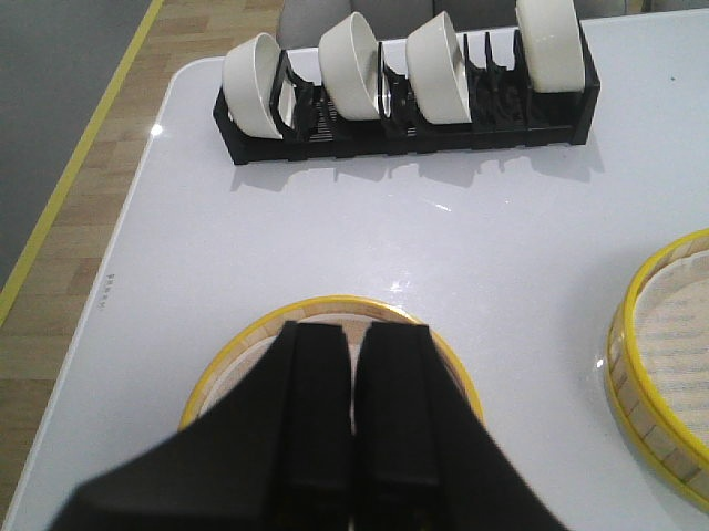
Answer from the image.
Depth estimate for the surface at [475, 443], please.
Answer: 7.9 centimetres
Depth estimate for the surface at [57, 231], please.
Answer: 171.6 centimetres
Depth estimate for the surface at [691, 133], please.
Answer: 58.2 centimetres
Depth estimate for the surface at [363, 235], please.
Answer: 56.4 centimetres
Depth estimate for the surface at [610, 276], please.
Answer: 49.5 centimetres
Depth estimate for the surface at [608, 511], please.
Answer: 38.6 centimetres
